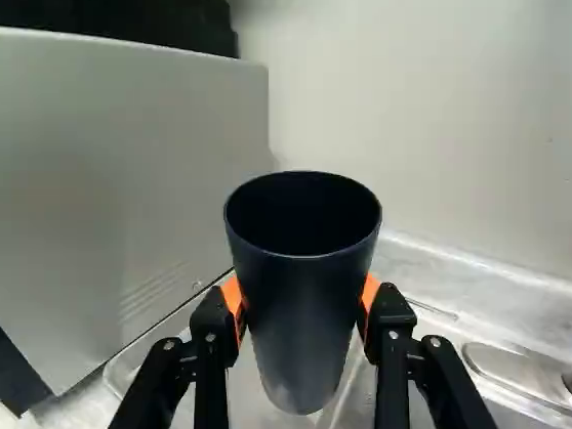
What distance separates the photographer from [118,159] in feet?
0.736

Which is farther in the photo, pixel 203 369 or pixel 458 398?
pixel 203 369

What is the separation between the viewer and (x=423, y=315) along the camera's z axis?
357 mm

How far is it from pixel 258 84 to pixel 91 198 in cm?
24.5

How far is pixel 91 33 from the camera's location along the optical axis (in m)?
0.212

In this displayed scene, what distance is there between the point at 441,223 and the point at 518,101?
17.4cm

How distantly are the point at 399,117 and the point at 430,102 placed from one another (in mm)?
41

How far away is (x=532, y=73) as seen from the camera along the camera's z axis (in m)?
0.261

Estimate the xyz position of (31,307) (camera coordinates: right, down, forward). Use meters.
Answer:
(-0.200, 0.074, 0.194)

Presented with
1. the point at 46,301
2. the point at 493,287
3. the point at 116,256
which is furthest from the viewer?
the point at 493,287

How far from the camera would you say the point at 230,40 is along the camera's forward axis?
332mm

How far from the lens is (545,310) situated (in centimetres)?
29.9

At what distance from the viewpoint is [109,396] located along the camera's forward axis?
0.262 meters

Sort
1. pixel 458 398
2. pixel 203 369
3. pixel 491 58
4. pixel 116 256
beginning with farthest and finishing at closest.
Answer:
pixel 491 58, pixel 116 256, pixel 203 369, pixel 458 398

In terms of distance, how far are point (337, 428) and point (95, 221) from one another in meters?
0.315

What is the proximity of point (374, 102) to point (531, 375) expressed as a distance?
1.337 feet

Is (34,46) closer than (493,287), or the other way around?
(34,46)

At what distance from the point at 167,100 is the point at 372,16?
11.19 inches

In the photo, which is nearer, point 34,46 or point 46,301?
point 34,46

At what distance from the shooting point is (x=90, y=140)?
0.670 feet

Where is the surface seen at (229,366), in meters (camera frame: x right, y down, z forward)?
(-0.030, 0.081, 0.128)

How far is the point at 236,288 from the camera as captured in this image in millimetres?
150

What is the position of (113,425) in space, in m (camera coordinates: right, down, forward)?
(-0.062, 0.076, 0.085)
